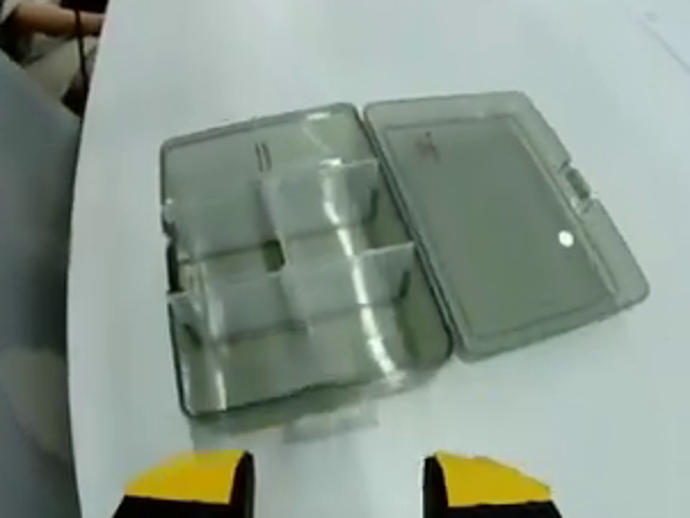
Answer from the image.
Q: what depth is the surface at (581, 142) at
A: Roughly 317 millimeters.
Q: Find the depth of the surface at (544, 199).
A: Roughly 261 millimeters.
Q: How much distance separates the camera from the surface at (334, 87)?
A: Roughly 346 millimeters.
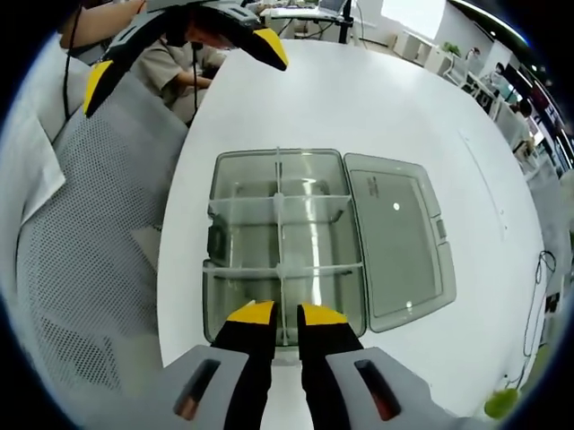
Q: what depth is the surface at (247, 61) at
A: Roughly 345 millimeters.
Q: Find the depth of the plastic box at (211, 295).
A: Roughly 124 millimeters.
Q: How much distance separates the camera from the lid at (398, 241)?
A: Roughly 157 millimeters.
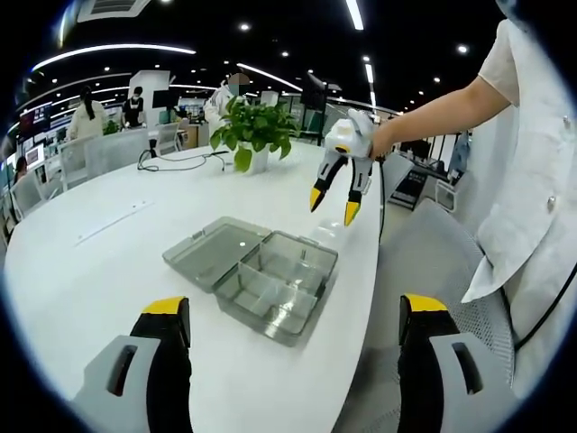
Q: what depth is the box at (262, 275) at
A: Roughly 225 millimeters.
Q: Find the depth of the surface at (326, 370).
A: Roughly 161 millimeters.
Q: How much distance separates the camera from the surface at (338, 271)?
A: Roughly 317 millimeters.
